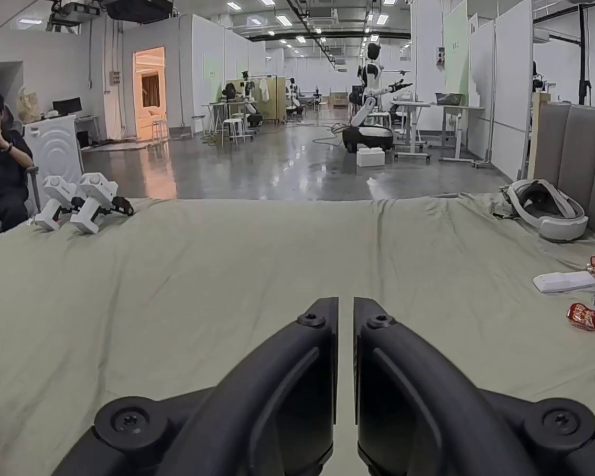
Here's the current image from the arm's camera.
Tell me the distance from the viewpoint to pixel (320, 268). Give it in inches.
24.6 in

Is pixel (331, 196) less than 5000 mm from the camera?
Yep

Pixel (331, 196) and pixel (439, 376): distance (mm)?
2537 mm

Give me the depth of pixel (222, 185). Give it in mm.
3165 mm

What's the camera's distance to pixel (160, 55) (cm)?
596.3 cm

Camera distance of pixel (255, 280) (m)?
0.598 m

